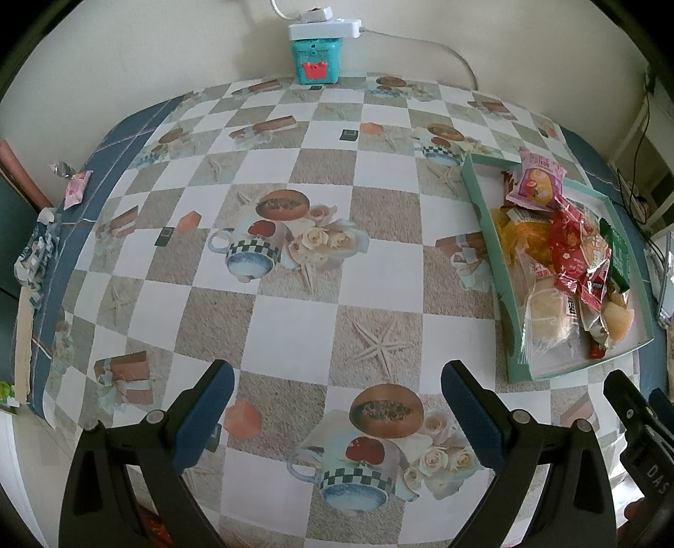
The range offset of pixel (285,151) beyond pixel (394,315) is 0.076 meters.
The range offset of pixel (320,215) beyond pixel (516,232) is 0.055 meters.
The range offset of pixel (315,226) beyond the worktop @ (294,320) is 0.032 meters.
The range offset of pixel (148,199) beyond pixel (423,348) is 0.076 meters.
